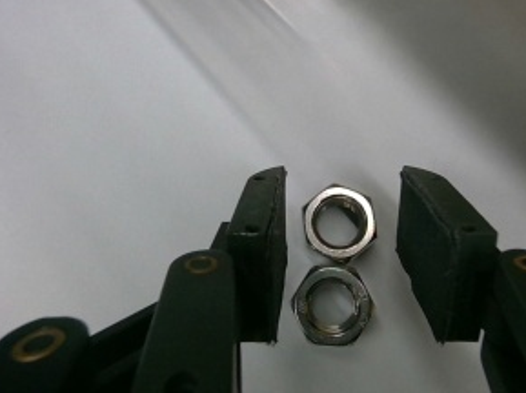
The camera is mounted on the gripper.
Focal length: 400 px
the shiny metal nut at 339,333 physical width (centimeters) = 2
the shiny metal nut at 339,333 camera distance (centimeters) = 11
